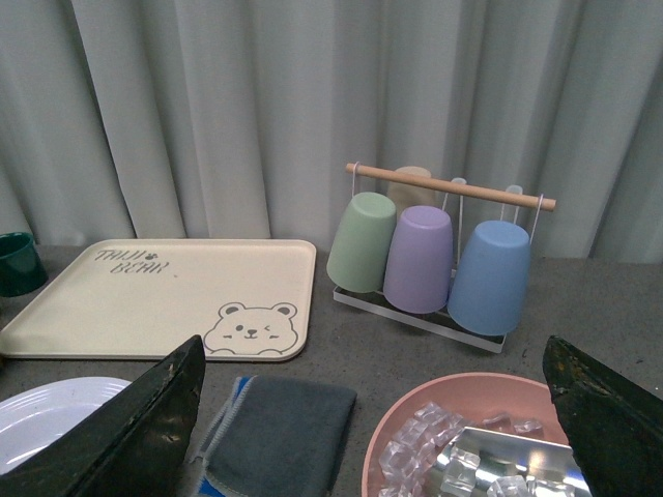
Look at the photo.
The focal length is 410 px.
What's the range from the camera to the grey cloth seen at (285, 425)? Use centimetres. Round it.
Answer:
approximately 38cm
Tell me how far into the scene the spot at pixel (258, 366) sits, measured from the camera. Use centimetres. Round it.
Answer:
approximately 47cm
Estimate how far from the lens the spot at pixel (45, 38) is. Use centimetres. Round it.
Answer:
approximately 53cm
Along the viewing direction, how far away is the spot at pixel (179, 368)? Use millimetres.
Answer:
approximately 85mm
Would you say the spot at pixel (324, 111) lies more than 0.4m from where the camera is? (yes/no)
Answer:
yes
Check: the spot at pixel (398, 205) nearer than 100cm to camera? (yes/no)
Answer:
yes
